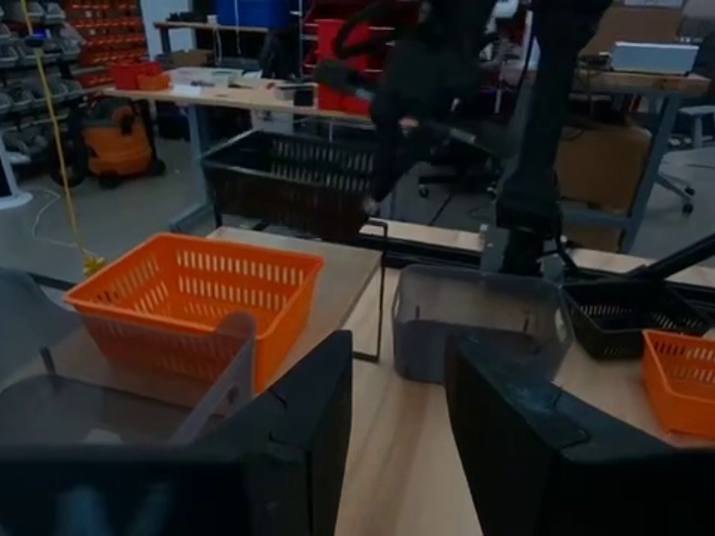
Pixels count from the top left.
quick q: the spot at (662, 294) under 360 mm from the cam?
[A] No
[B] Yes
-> A
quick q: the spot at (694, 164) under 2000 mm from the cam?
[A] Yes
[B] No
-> B
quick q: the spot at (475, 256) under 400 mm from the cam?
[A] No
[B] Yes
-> A
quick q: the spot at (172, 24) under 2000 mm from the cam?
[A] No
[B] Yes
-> A
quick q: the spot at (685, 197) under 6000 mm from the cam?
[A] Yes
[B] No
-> A
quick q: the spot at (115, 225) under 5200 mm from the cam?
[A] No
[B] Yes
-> B
